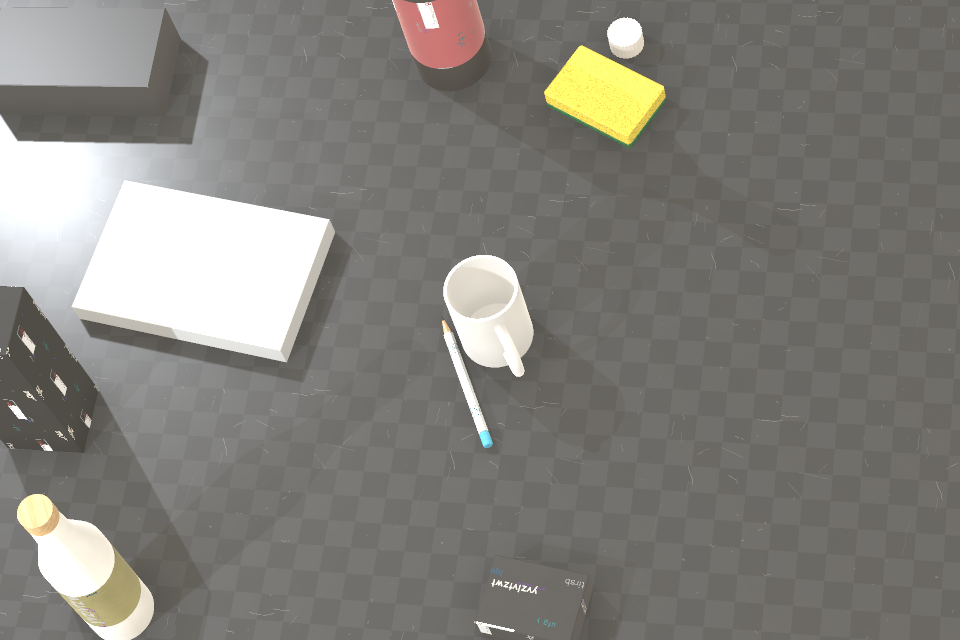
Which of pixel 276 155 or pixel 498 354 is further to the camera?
pixel 276 155

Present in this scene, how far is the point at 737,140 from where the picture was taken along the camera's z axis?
7.192ft

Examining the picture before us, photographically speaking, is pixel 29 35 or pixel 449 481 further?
pixel 29 35

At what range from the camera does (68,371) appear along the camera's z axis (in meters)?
2.11

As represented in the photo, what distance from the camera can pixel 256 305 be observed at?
216.8cm

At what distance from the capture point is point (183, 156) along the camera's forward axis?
2291 mm

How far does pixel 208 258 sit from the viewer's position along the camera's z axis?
7.220 ft

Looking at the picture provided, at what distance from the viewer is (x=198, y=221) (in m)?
2.22

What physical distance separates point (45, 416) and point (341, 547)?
0.29 meters

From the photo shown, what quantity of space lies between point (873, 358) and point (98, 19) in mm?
840

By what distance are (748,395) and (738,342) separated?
2.12 inches

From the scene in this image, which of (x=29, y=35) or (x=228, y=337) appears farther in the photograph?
(x=29, y=35)

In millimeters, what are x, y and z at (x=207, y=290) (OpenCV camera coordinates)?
(-256, -28, 2185)

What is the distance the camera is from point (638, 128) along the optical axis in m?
2.20

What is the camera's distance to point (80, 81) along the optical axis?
228.5 centimetres

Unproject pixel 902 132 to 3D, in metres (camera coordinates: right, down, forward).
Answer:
(0.393, -0.175, 2.166)

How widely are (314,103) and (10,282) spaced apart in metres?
0.34

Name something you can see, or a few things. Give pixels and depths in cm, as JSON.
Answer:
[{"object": "mug", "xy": [489, 312], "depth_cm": 214.8}, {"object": "box", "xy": [40, 381], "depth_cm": 205.0}]
